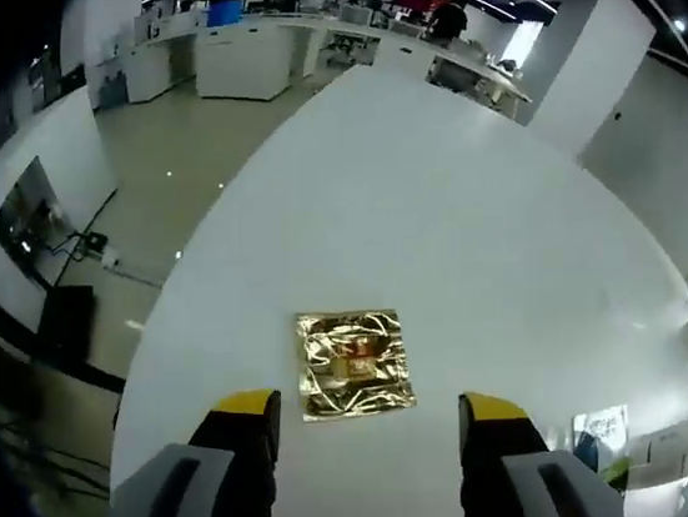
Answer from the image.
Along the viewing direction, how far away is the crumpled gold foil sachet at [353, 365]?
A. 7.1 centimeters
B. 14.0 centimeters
B. 14.0 centimeters
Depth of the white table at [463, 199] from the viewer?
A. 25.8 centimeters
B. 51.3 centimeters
A. 25.8 centimeters
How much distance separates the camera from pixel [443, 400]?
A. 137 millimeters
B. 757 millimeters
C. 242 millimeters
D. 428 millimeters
A. 137 millimeters
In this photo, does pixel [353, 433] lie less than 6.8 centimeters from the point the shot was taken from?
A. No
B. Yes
A. No
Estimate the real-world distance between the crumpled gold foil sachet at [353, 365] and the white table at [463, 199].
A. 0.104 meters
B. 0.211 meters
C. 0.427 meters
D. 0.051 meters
B. 0.211 meters
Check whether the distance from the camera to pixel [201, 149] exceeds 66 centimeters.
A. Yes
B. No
A. Yes
